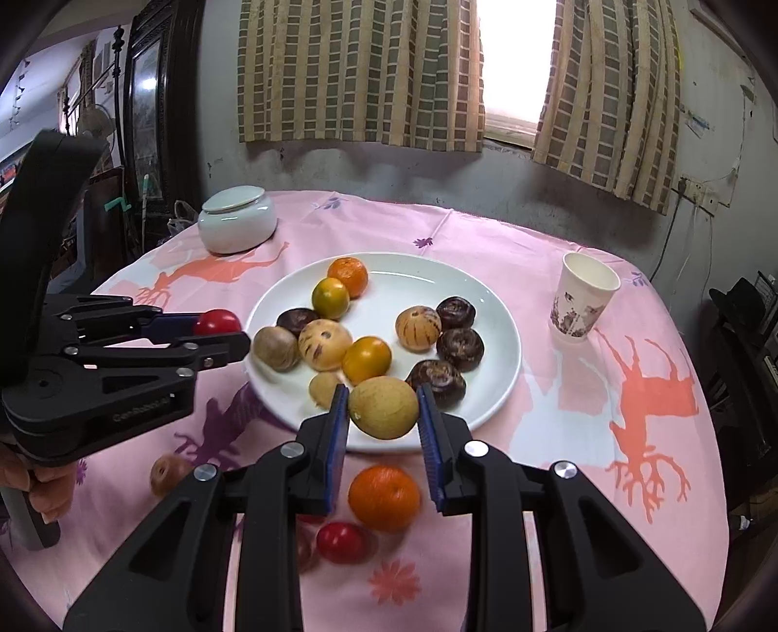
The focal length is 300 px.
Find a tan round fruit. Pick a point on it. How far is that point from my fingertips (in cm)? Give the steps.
Where the fingertips would meet: pixel (387, 399), depth ≈ 12.9 cm
Tan round fruit: pixel (382, 407), depth ≈ 10.5 cm
Ahead = object depth - fingertip depth = 10.5 - 12.9 = -2.4 cm
Right of the fingertips ≈ -0.2 cm
Down from the fingertips ≈ -0.4 cm
Distance = sqrt(ahead^2 + right^2 + down^2) = sqrt((-2.4)^2 + (-0.2)^2 + (-0.4)^2) = 2.4 cm
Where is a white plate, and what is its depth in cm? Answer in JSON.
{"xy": [403, 282], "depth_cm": 34.9}
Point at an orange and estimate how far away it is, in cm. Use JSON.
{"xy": [384, 499], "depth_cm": 15.1}
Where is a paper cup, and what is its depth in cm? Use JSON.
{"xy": [595, 275], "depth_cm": 27.2}
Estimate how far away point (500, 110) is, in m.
0.716
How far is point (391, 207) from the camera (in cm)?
54.5
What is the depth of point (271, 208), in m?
0.441
